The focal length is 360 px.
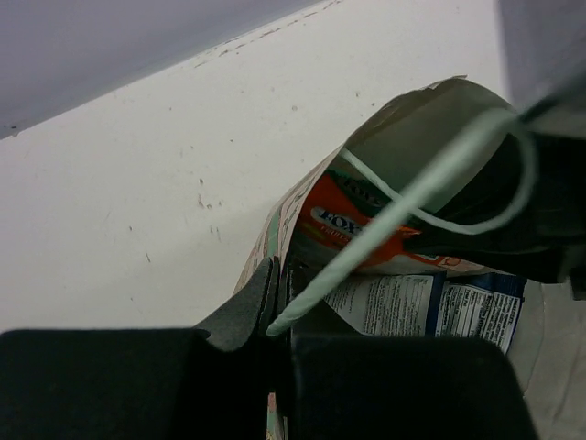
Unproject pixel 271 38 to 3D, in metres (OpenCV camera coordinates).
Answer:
(-0.042, -0.283, 0.544)

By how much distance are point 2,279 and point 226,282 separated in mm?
287

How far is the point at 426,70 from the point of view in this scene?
504 mm

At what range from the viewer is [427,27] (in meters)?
0.530

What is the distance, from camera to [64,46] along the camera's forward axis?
486mm

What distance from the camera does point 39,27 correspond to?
45.2 cm

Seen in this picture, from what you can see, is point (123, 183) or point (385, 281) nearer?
point (385, 281)

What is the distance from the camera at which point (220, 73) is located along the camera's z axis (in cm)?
52.7

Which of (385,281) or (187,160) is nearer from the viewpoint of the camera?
(385,281)

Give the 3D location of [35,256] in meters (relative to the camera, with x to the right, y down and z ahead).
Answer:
(-0.336, 0.042, 0.450)

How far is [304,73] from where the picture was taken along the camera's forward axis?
0.517m

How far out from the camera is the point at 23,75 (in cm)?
49.4

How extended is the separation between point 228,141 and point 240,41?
0.178 m

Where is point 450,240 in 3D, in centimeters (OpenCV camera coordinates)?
(7.4, 0.9, 17.4)

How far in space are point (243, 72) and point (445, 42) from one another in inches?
11.83

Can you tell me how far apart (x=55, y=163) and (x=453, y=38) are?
59.9 centimetres

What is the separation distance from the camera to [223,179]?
0.468m

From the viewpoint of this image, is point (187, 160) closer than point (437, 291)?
No

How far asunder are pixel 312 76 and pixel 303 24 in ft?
0.338

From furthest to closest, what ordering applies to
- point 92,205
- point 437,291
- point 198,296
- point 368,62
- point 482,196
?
point 368,62
point 92,205
point 198,296
point 437,291
point 482,196

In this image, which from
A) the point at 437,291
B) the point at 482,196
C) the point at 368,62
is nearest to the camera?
the point at 482,196

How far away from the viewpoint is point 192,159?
0.482m

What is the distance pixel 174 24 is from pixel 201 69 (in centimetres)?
7.9
